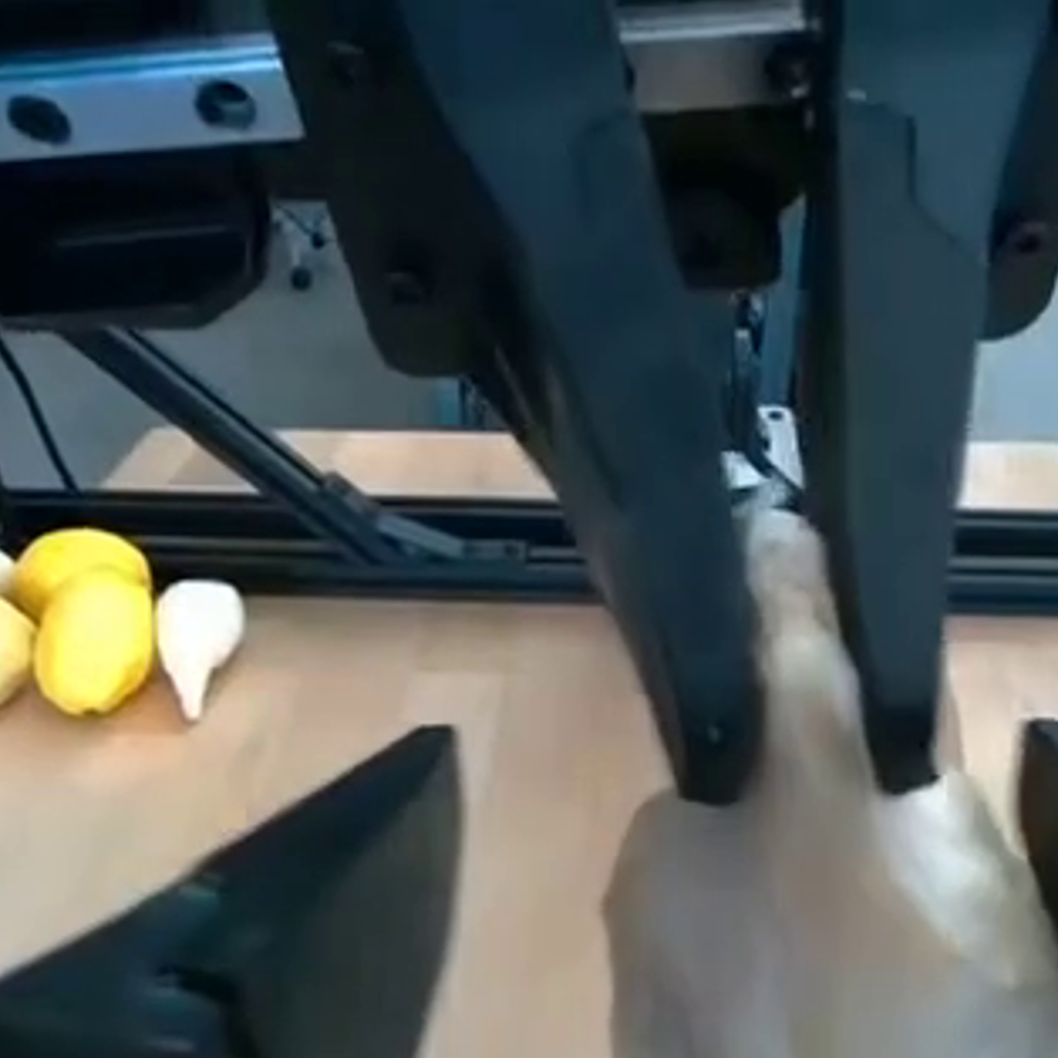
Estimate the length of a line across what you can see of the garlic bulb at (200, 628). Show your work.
Physical size ≈ 6.2 cm
Opposite edges: (200, 581), (200, 716)
Size in the image = 716 - 581 = 135 px
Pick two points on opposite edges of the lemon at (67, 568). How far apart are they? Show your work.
Physical size ≈ 6.0 cm
Opposite edges: (10, 585), (136, 549)
Size in the image = √((136 - 10)² + (585 - 549)²) = 131 px
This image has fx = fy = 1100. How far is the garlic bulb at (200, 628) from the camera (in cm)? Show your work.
Distance = focal length · physical size / size in the image = 1100 · 6.2 / 135 = 50.5 cm
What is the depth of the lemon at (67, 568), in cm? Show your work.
Distance = focal length · physical size / size in the image = 1100 · 6.0 / 131 = 50.4 cm
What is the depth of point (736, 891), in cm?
9.0
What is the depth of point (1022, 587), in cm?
56.5
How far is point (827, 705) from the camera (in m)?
0.089
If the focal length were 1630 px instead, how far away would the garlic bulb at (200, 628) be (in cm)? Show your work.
Distance = focal length · physical size / size in the image = 1630 · 6.2 / 135 = 74.9 cm
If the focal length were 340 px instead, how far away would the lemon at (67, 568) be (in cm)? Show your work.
Distance = focal length · physical size / size in the image = 340 · 6.0 / 131 = 15.6 cm
